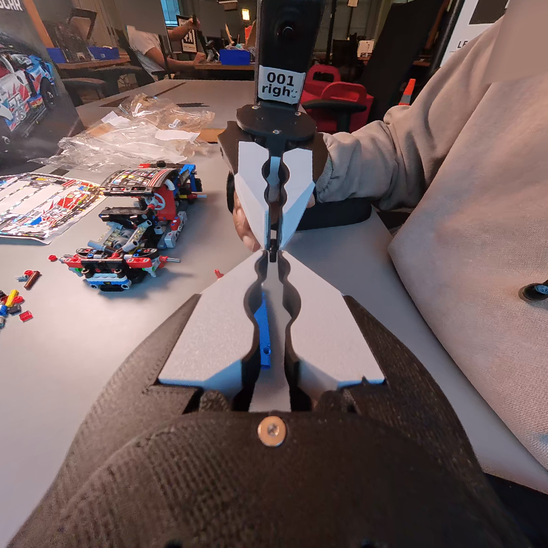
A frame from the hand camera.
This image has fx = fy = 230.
Operator: If I'm looking through this camera, how far away is the spot at column 509, row 224? Reply in plain English.
Robot: I'd say 175 mm.
Operator: Could you tell me how far apart the spot at column 47, row 47 and the spot at column 393, row 217 really are? Reply in plain English.
Robot: About 3394 mm.
Operator: distance from the spot at column 388, row 396 to the spot at column 414, row 109? Reply in plain English.
Robot: It comes to 372 mm.
Operator: Is the separation between the spot at column 388, row 396 and the camera under 30 mm? Answer yes or no.
Robot: no
Operator: which one is more distant the spot at column 47, row 47 or the spot at column 381, row 105
Reply in plain English.
Robot: The spot at column 47, row 47 is the farther one.
